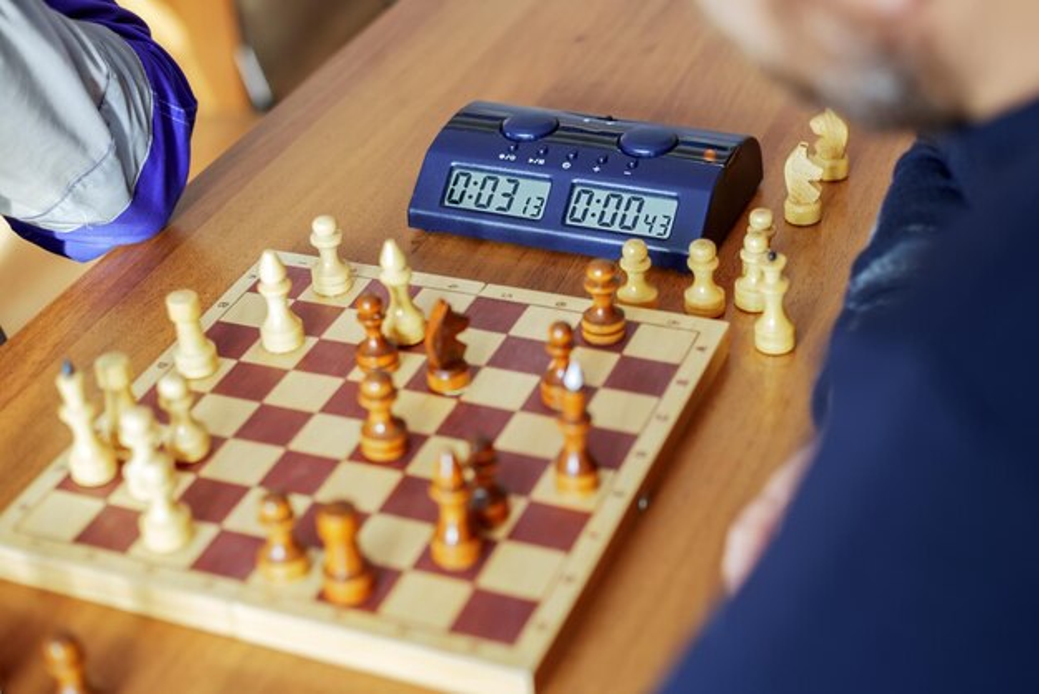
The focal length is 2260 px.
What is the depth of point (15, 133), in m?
1.229
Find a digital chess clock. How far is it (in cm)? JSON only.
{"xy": [585, 181], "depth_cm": 120.3}
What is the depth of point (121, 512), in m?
1.029
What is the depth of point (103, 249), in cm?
126.6
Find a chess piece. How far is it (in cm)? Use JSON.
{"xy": [575, 439], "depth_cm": 100.9}
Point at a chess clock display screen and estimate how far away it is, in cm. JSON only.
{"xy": [621, 211], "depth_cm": 119.6}
